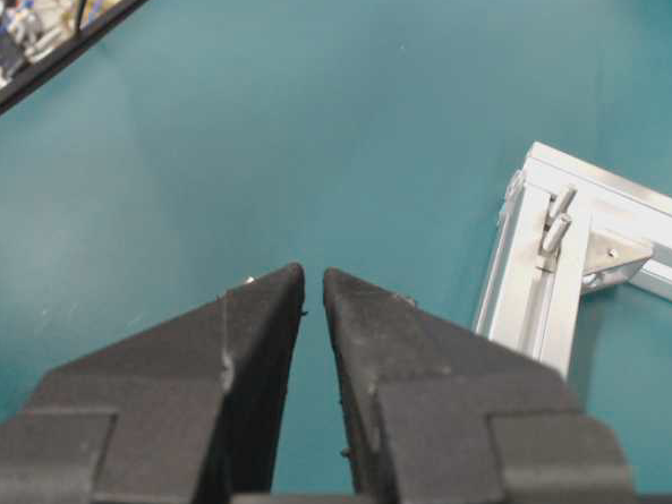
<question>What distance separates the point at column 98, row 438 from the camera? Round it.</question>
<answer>Somewhere near 7 cm.</answer>
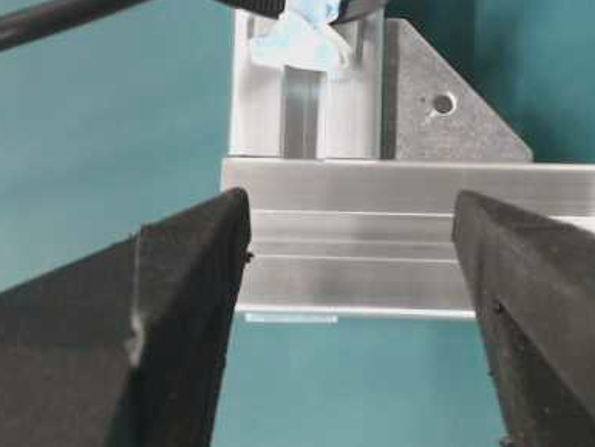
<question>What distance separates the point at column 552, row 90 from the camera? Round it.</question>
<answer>Somewhere near 22 cm.</answer>
